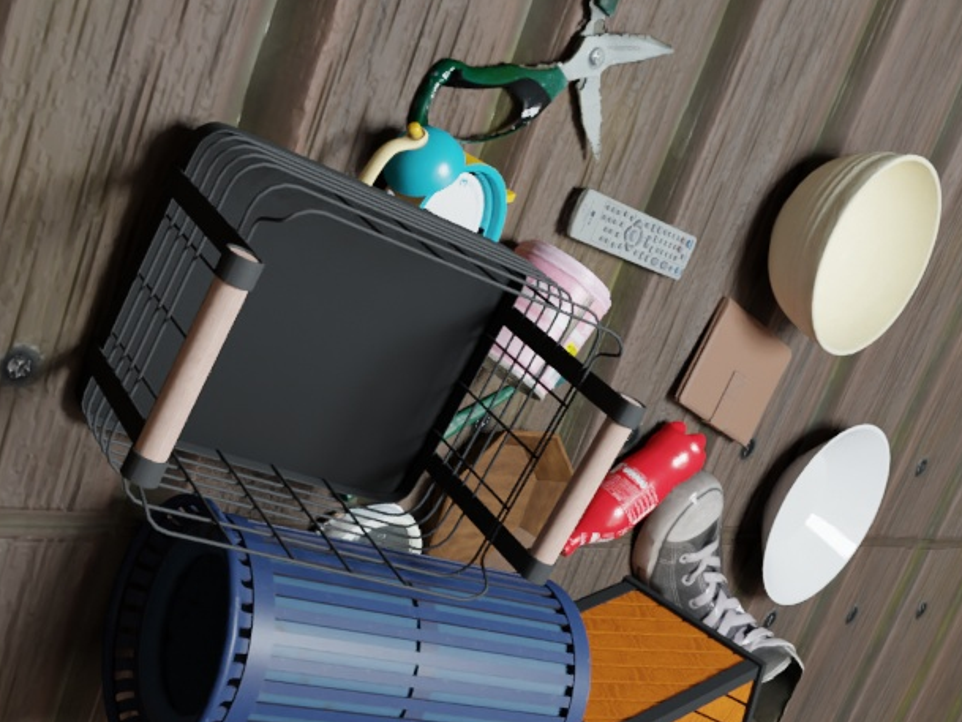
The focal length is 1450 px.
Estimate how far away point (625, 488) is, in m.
1.034
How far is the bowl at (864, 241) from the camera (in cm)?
106.7
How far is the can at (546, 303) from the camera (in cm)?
87.3
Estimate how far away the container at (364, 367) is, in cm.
70.6
